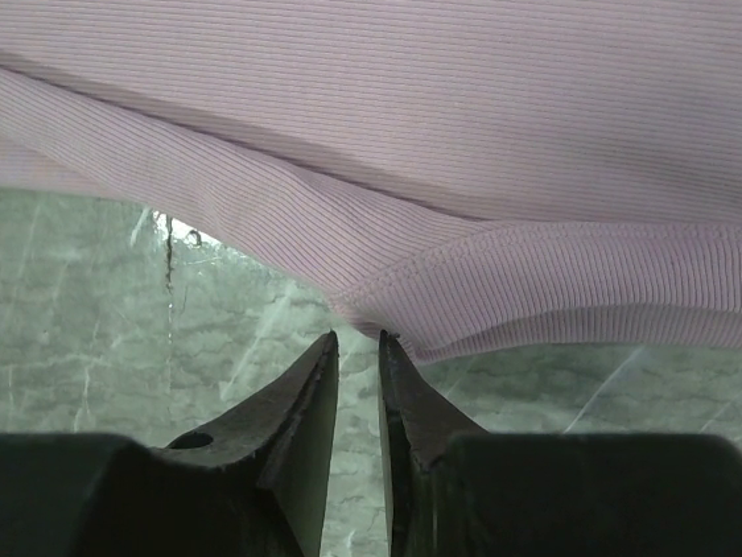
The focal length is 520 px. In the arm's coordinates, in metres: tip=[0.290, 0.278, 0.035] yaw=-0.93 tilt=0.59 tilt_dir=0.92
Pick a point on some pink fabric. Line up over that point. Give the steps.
Pink fabric: pixel (498, 160)
Going straight down, the gripper lands at: (364, 333)
Error right in the image ≈ 0.037 m
Error up in the image ≈ 0.051 m
Image right, in the arm's axes = (cos(yaw), sin(yaw)) = (cos(-0.93), sin(-0.93)) = (0.598, -0.802)
Image up, in the arm's axes = (-sin(yaw), cos(yaw)) = (0.802, 0.598)
Move = error right × image right + error up × image up = 0.037 × (0.598, -0.802) + 0.051 × (0.802, 0.598) = (0.063, 0.001) m
Target = tip + move = (0.290, 0.278) + (0.063, 0.001) = (0.353, 0.279) m
Distance to move = √(0.063² + 0.001²) = 0.063 m
Lined up to begin with (within 0.02 m)? 0.063 ≥ 0.02, so no
